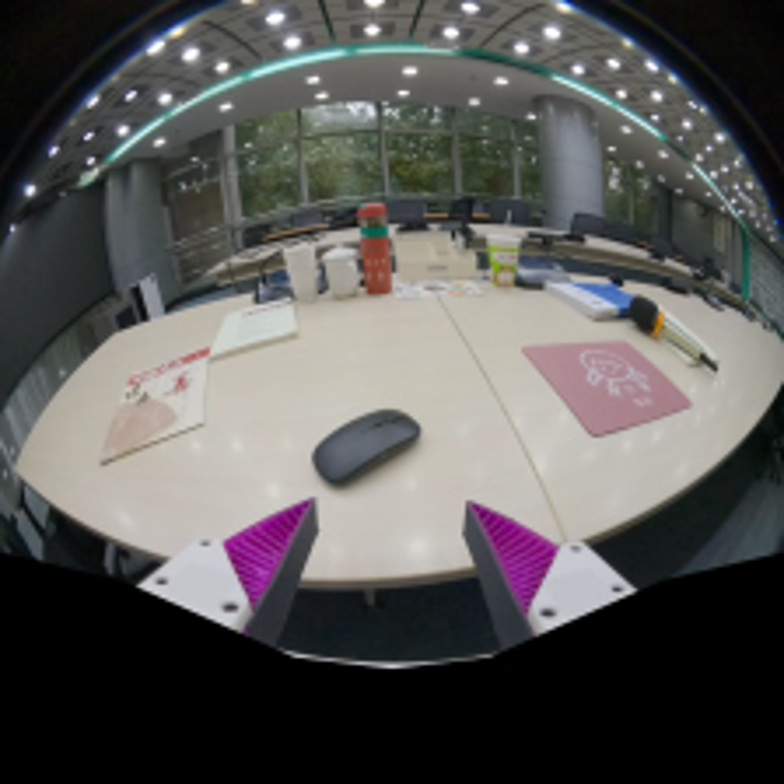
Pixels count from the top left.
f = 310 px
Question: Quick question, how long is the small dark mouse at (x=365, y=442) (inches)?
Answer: 4.0

